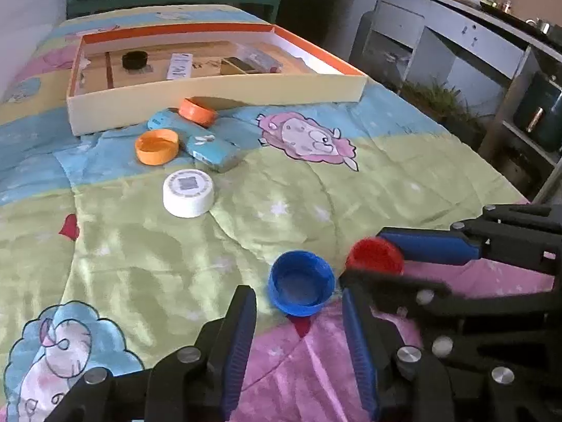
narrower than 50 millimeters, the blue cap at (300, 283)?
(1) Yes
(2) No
(1) Yes
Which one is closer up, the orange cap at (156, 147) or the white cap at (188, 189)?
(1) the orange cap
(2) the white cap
(2) the white cap
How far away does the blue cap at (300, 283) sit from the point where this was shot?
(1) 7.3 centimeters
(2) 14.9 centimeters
(2) 14.9 centimeters
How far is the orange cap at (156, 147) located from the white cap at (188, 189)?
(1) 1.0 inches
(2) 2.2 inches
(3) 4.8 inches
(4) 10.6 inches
(2) 2.2 inches
